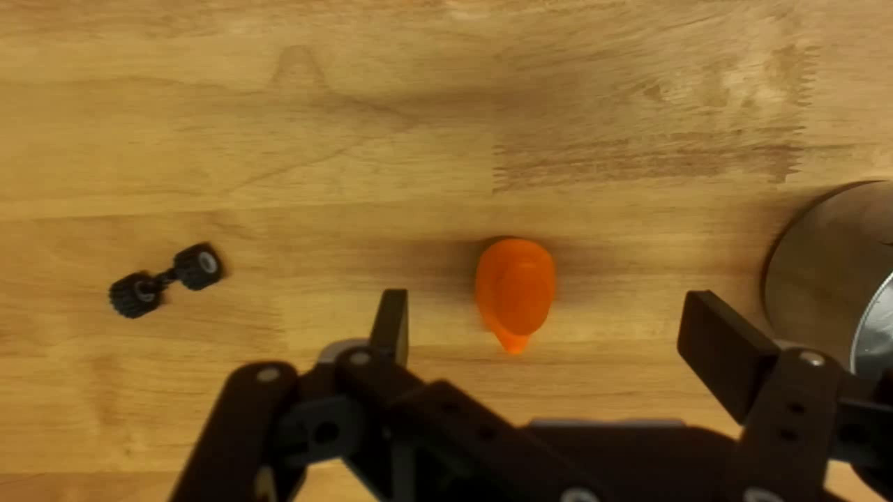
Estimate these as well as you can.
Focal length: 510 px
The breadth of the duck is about 3.7 centimeters.
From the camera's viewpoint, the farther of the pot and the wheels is the wheels.
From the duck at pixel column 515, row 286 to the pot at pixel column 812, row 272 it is 12.2 centimeters.
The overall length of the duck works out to 5.4 centimeters.
